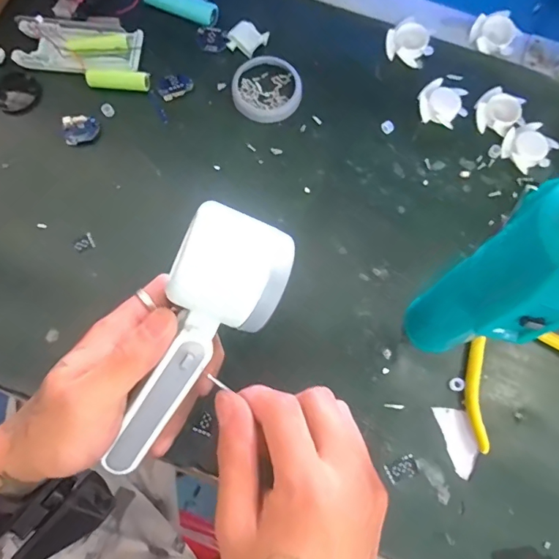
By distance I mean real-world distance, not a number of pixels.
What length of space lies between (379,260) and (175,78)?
9.08 inches

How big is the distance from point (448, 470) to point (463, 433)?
0.091 ft

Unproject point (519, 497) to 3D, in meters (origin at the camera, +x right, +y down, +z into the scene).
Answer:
(0.163, 0.148, 0.316)

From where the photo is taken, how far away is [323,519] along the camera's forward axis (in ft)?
0.708

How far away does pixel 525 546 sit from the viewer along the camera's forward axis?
0.307 m

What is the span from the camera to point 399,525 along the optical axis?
30.4 cm

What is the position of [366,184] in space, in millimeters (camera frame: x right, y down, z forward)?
(71, -78, 382)

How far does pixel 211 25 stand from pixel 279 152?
13.3cm

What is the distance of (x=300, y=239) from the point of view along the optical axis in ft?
1.200

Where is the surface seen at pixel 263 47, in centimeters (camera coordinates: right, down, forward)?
(-1.4, -20.0, 40.4)

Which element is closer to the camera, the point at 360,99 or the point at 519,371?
the point at 519,371

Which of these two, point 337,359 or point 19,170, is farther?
point 19,170

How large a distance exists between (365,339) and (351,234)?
8.4cm

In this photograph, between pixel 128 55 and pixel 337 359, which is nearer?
pixel 337 359

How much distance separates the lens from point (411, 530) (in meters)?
0.304

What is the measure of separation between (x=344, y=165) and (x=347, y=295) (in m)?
0.112

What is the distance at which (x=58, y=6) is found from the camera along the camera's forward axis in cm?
40.3

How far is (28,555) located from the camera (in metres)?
0.304

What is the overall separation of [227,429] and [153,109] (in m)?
0.276

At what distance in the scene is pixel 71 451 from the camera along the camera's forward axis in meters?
0.241

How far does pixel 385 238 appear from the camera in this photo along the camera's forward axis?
0.367m
